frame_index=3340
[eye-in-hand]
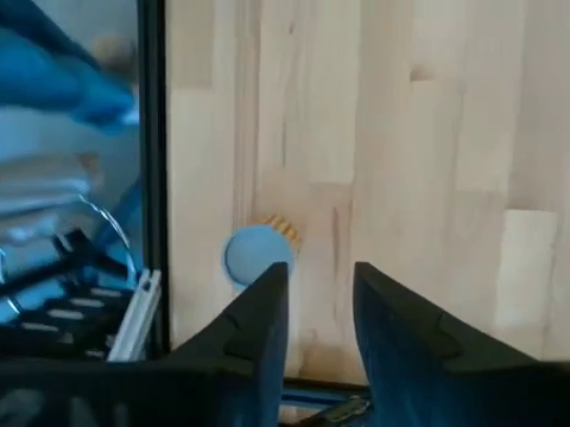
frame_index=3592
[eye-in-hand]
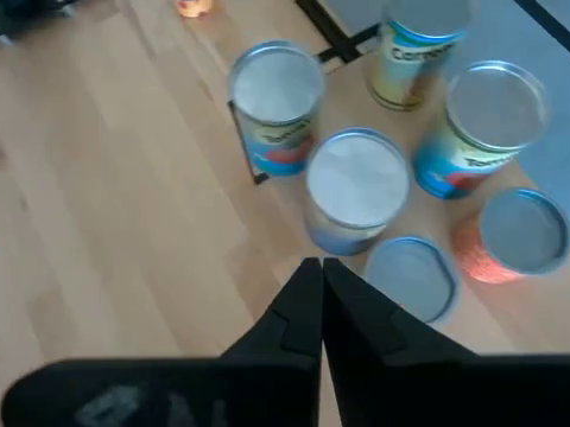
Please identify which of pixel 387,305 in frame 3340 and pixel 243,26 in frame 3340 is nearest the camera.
pixel 387,305 in frame 3340
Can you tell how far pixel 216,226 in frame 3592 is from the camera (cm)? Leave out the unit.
49.5
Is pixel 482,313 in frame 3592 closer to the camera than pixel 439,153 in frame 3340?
yes
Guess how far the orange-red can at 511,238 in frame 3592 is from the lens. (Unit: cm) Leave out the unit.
26.9
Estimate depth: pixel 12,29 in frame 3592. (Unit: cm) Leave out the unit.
59.8
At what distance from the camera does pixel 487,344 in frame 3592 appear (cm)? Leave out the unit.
30.0
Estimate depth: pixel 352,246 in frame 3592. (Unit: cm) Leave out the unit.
28.8
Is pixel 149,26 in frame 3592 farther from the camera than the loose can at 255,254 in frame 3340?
yes
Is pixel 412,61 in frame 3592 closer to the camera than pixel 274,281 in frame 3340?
no
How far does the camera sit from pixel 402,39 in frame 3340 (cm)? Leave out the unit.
34.5
